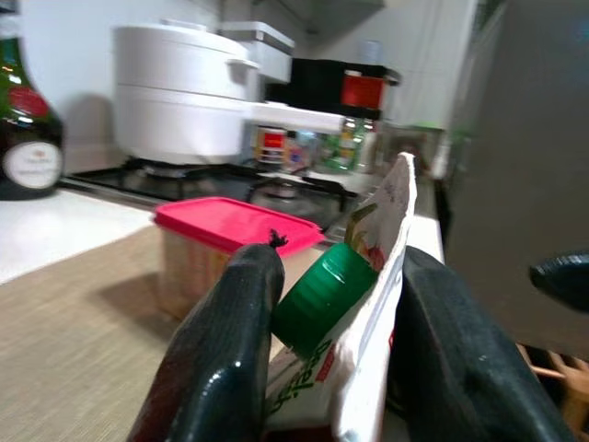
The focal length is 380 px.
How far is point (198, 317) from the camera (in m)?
0.07
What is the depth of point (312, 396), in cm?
6.3
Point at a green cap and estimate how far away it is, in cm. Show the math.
Location: (340, 276)
Opposite edges: (283, 343), (358, 255)
Span in pixels = √((358 - 283)² + (343 - 255)²) = 116 px
True span ≈ 2.6 cm
Distance from the camera = focal length · true span / span in pixels = 380 · 2.6 / 116 = 8.5 cm
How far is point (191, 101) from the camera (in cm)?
48.9
